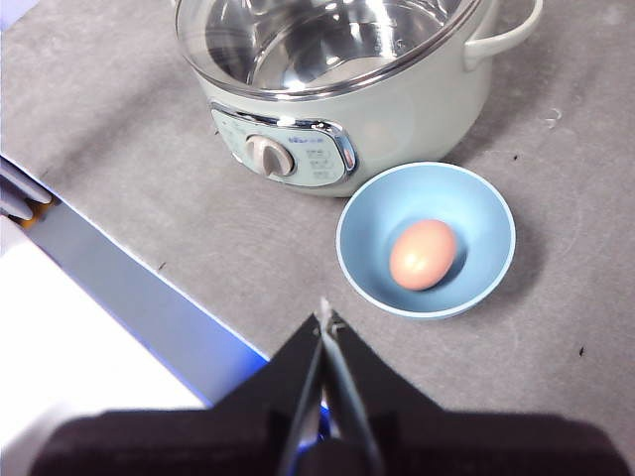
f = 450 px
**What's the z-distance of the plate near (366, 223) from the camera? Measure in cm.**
35.0 cm

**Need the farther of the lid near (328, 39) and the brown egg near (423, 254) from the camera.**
The lid

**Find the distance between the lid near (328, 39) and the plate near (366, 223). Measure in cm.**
20.8 cm

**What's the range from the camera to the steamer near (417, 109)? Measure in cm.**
31.1 cm

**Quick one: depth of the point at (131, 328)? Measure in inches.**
15.6 in

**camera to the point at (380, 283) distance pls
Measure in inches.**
13.4 in

